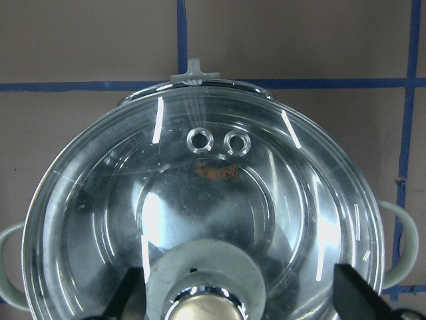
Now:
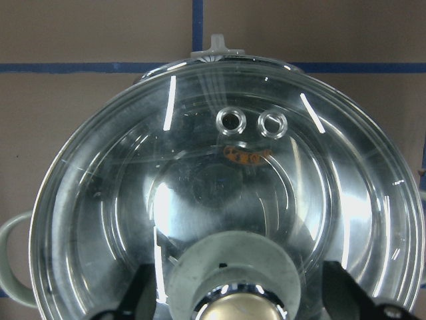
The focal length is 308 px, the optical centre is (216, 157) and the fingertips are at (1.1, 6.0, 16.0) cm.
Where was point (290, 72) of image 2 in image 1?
[256, 95]
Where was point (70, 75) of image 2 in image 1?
[65, 94]
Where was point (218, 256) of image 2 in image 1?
[189, 262]
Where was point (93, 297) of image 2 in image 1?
[82, 300]
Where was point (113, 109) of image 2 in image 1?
[97, 129]
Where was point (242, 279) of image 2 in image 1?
[206, 282]
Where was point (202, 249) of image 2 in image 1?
[174, 256]
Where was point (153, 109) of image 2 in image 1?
[133, 129]
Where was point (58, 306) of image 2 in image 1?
[49, 309]
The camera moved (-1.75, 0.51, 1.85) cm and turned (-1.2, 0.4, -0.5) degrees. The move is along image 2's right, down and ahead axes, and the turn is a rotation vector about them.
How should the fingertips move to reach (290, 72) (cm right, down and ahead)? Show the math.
Match in image 1: (256, 95)
Lens distortion: small
With the camera's turn undone = (256, 95) rotated by (1.2, -0.4, 0.5) degrees = (255, 89)
Shift in x = 255 - 290 = -35 px
Pixels from centre = 255 - 216 = 39 px
Depth = (focal length · move right - pixels from centre · move ahead) / shift = (308 · (-1.75) - 39 · 1.85) / (-35) = (-539 - 72.15) / (-35) = -611.15 / (-35) = 17.5 cm
Right of the camera = (x - centre x) · depth / focal length = (290 - 216) · 17.5 / 308 = 4.2 cm
Down from the camera = (y - centre y) · depth / focal length = (72 - 157) · 17.5 / 308 = -4.8 cm
From the fingertips = (right, down, depth) - fingertips = (4.2, -4.8, 17.5) - (1.1, 6.0, 16.0) = (3.1, -10.8, 1.5) cm
Would the fingertips close on that exact spot? no
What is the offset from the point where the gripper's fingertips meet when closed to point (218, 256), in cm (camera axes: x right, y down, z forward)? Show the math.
Match in image 1: (189, 262)
Lens distortion: small
With the camera's turn undone = (189, 262) rotated by (1.2, -0.4, 0.5) degrees = (186, 255)
Shift in x = 186 - 218 = -32 px
Pixels from centre = 186 - 216 = -30 px
Depth = (focal length · move right - pixels from centre · move ahead) / shift = (308 · (-1.75) - (-30) · 1.85) / (-32) = (-539 - (-55.5)) / (-32) = -483.5 / (-32) = 15.1 cm
Right of the camera = (x - centre x) · depth / focal length = (218 - 216) · 15.1 / 308 = 0.1 cm
Down from the camera = (y - centre y) · depth / focal length = (256 - 157) · 15.1 / 308 = 4.9 cm
From the fingertips = (right, down, depth) - fingertips = (0.1, 4.9, 15.1) - (1.1, 6.0, 16.0) = (-1.0, -1.1, -0.9) cm
Would the fingertips close on that exact spot? maybe
